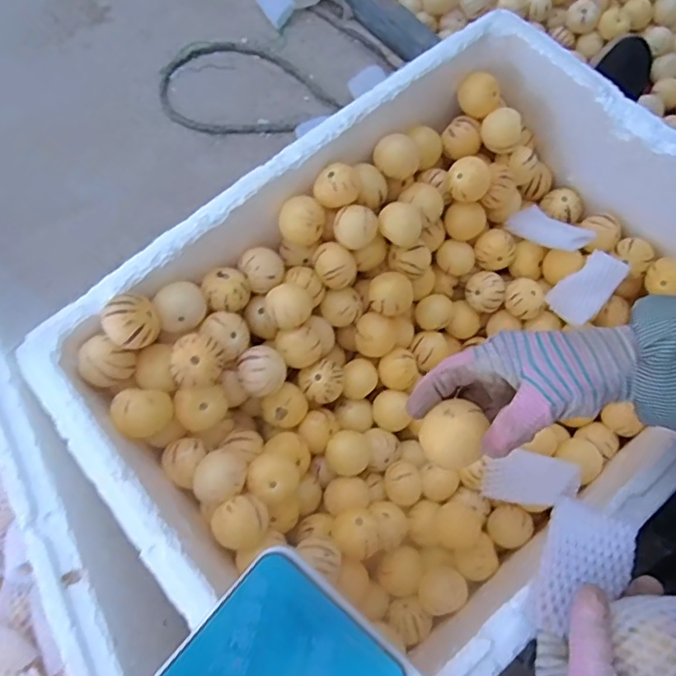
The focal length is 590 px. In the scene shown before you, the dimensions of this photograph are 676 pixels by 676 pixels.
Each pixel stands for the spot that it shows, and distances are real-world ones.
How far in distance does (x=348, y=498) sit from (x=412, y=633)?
0.469 feet

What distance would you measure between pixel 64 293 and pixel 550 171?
67.8 cm

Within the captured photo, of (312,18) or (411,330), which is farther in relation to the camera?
(312,18)

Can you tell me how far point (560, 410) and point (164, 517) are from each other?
30.4 cm

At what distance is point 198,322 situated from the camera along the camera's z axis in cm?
55.5

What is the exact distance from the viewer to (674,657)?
1.025 feet

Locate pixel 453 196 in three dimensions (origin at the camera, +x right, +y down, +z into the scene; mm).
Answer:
(125, -152, 631)

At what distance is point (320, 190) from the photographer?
588 millimetres

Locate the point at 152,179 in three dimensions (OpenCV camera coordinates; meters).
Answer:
(-0.293, -0.253, 0.972)

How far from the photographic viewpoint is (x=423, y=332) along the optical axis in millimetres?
663

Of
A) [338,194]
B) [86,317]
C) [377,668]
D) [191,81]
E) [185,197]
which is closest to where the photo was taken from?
[377,668]

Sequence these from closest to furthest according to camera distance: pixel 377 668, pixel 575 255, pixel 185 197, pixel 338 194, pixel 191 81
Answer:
pixel 377 668, pixel 338 194, pixel 575 255, pixel 185 197, pixel 191 81

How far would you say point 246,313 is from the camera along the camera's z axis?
23.90 inches

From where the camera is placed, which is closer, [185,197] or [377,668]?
[377,668]

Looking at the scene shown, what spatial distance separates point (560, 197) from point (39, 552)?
0.622 m

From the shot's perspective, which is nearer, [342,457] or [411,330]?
[342,457]

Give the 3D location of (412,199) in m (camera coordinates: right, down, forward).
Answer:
(0.078, -0.143, 0.609)

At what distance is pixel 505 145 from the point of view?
0.628 meters

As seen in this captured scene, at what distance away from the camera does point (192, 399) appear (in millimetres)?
539

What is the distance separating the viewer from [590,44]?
39.42 inches

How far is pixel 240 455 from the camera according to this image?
0.547 meters

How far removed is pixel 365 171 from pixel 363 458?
29.2 cm
